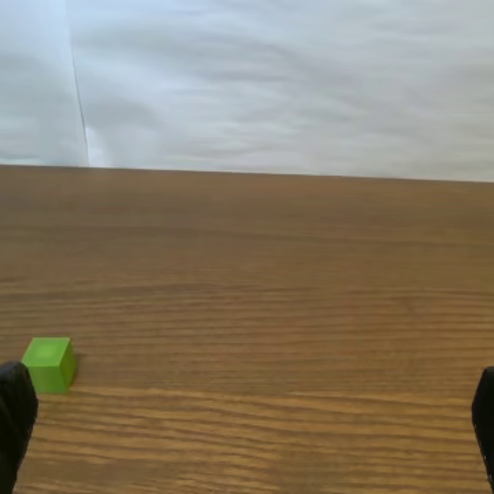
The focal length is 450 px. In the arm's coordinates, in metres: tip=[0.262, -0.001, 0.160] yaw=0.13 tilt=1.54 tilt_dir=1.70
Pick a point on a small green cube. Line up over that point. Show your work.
Small green cube: at (51, 361)
Spot straight below the gripper: below the image
Offset right in the image ≈ -0.132 m
Offset up in the image ≈ 0.147 m
Image right, in the arm's axes = (cos(yaw), sin(yaw)) = (cos(0.13), sin(0.13)) = (0.992, 0.130)
Image up, in the arm's axes = (-sin(yaw), cos(yaw)) = (-0.130, 0.992)
Move = offset right × image right + offset up × image up = -0.132 × (0.992, 0.130) + 0.147 × (-0.130, 0.992) = (-0.150, 0.129) m
New position = tip + move = (0.262, -0.001) + (-0.150, 0.129) = (0.112, 0.128) m
Length of the move = √((-0.150)² + 0.129²) = 0.198 m
Lined up to begin with (within 0.02 m)? 0.198 ≥ 0.02, so no
